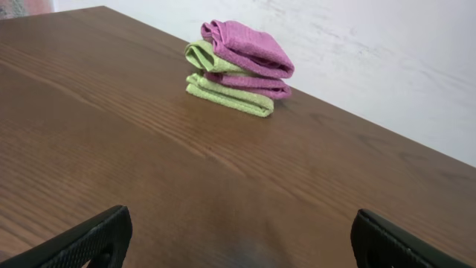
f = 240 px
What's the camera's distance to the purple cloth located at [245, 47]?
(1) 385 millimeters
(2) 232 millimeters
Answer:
1
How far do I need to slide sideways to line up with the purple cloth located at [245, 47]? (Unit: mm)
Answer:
Right by 10 millimeters.
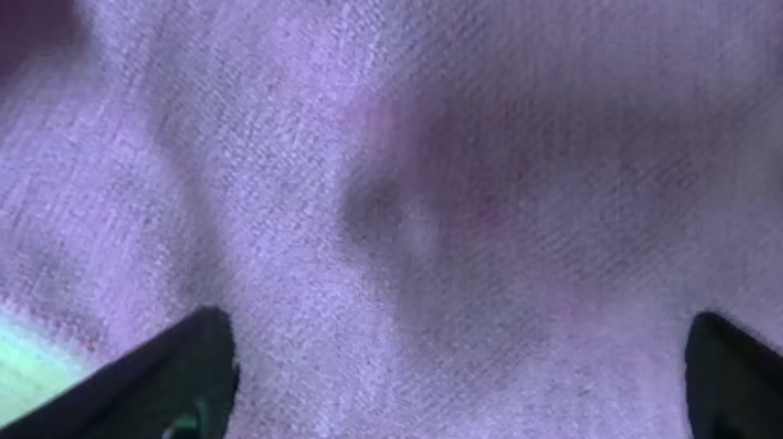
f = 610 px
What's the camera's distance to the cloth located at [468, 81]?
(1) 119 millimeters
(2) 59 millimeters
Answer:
1
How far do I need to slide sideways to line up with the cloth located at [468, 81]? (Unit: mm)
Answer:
Right by 3 millimeters.
